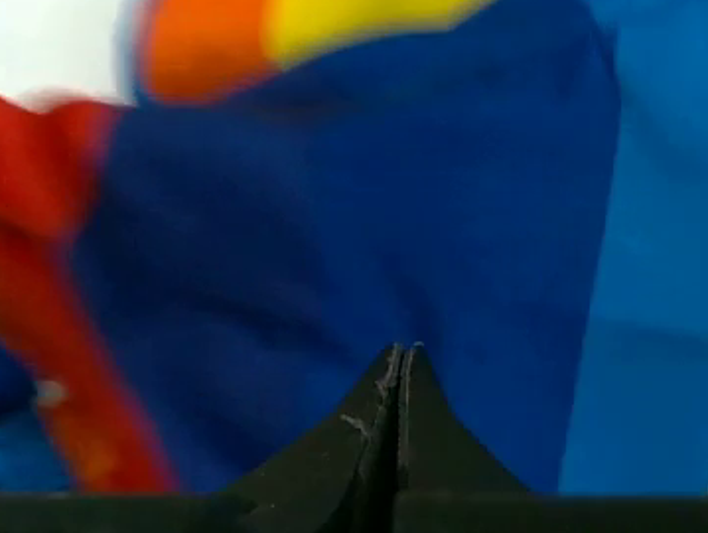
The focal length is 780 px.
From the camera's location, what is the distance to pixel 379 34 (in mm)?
246

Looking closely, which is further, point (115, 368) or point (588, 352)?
point (115, 368)

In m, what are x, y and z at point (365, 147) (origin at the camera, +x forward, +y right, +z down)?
(0.229, 0.004, -0.035)

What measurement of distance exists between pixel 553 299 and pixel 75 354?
14.5cm

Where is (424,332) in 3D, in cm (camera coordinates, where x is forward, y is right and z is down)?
(22.7, 2.1, 1.9)

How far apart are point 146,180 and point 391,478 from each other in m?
0.170

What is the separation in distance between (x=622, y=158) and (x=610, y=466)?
8.6 cm

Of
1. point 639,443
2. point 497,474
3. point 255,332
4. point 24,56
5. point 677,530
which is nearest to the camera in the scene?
point 677,530

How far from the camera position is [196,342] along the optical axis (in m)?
0.235

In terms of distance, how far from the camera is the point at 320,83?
0.819 feet

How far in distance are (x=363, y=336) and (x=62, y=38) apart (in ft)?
0.658

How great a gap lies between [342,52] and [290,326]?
0.089m

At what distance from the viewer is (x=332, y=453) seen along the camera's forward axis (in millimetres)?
94

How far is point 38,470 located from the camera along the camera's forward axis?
28.1 cm

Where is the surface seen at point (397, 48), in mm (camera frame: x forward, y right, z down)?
(240, 14, -67)

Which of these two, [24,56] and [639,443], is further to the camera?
[24,56]

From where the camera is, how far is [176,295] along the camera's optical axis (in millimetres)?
239

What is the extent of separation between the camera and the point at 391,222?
0.748ft

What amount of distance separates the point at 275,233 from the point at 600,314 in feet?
0.318

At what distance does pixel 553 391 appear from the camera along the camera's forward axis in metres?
0.215

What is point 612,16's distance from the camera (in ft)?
0.706

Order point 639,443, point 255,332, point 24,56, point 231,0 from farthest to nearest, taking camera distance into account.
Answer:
point 24,56, point 231,0, point 255,332, point 639,443

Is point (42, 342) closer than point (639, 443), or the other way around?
point (639, 443)
